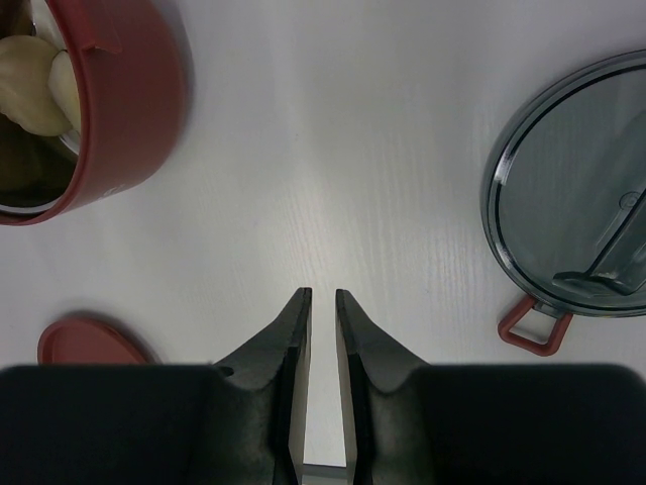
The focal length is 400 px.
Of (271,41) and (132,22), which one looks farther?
(271,41)

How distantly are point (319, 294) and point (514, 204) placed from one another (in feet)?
0.47

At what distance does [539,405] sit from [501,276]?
0.24 metres

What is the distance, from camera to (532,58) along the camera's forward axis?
8.04 inches

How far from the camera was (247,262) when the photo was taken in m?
0.29

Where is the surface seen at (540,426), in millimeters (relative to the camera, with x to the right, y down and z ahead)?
(17, 14, 31)

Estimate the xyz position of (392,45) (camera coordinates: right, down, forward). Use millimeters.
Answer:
(36, -111, 218)

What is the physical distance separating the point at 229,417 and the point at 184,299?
29.8 centimetres

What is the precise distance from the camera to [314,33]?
0.23m

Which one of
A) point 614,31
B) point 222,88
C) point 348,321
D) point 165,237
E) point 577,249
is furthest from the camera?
point 165,237

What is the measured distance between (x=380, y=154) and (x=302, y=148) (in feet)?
0.16

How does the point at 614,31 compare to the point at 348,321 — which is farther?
the point at 614,31

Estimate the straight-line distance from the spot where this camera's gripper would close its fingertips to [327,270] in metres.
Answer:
0.13

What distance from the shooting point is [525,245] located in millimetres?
228

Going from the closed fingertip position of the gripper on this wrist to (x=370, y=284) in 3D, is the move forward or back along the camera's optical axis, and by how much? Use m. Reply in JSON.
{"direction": "forward", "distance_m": 0.126}

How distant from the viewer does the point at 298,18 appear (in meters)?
0.22

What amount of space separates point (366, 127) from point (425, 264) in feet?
0.31

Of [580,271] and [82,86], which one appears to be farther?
[580,271]

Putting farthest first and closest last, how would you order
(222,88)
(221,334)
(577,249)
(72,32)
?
(221,334)
(222,88)
(577,249)
(72,32)

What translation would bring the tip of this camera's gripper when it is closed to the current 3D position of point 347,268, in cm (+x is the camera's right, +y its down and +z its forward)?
(1.6, -0.5, 12.6)

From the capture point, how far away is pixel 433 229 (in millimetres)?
250

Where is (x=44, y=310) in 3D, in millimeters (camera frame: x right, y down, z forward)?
(-266, 60, 369)

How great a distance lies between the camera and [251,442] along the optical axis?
5.5cm

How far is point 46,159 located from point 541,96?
12.16 inches

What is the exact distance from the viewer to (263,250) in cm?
28.6

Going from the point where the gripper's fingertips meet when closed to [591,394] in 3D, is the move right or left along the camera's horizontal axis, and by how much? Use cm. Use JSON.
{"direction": "right", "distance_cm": 2.4}

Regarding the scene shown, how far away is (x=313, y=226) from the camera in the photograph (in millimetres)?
270
